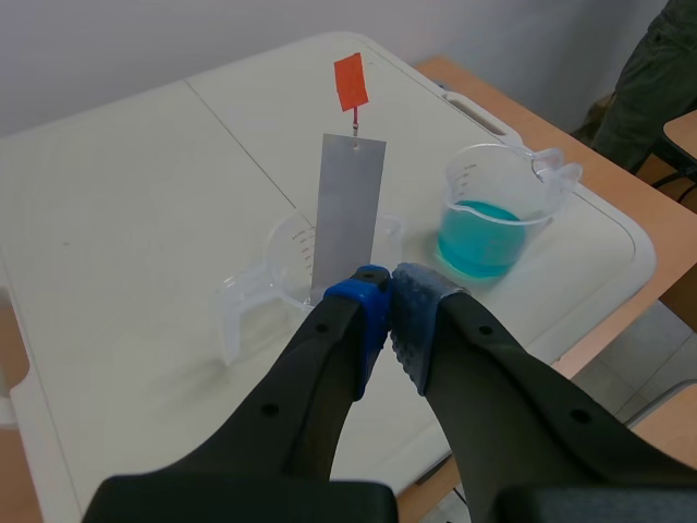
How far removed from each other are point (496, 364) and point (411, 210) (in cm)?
36.9

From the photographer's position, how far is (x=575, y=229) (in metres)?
0.427

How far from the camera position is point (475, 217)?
0.340 m

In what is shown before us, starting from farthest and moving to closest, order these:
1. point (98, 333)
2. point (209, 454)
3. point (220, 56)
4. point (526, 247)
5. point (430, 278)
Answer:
1. point (220, 56)
2. point (526, 247)
3. point (98, 333)
4. point (430, 278)
5. point (209, 454)

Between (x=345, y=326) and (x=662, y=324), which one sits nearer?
(x=345, y=326)

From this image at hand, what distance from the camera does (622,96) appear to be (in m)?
1.201

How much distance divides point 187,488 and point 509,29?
1276 mm

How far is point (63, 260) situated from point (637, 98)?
137.6 centimetres

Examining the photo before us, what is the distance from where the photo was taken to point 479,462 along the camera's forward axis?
8.7 centimetres

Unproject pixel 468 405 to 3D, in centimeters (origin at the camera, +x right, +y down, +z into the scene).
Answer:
(2.5, 2.9, 9.1)

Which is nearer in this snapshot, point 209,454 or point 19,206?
point 209,454

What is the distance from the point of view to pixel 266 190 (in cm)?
45.2

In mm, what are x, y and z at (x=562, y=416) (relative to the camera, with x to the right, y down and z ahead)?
(33, 23, 65)

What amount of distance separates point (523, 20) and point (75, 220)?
1.132m

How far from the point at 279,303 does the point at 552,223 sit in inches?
11.12

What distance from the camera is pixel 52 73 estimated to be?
1.902 ft

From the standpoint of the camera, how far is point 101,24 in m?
0.575

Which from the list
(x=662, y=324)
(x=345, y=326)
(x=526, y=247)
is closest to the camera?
(x=345, y=326)

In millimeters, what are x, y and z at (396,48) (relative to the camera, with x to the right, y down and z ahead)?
(97, -473, 907)

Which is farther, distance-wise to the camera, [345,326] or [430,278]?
[430,278]

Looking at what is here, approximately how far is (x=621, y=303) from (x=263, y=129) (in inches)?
16.54

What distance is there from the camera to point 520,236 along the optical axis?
0.346m

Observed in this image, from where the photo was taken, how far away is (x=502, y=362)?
3.13 inches
